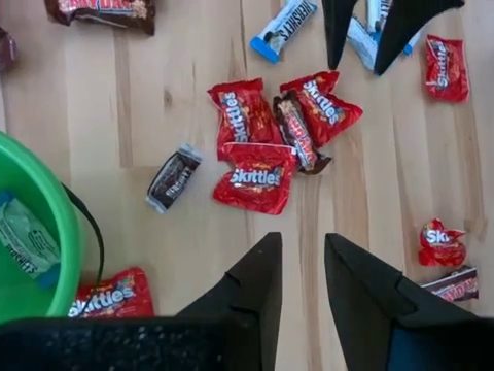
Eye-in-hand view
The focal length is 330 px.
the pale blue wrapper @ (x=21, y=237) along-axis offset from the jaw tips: 14.9 cm
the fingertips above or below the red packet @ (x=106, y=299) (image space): above
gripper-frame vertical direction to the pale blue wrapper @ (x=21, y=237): down
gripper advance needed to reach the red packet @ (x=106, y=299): 15.4 cm
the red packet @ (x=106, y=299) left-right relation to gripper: left
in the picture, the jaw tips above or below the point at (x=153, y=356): above
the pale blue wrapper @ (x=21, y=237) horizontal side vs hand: left
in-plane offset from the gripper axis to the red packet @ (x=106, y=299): left 16.5 cm / down 14.3 cm
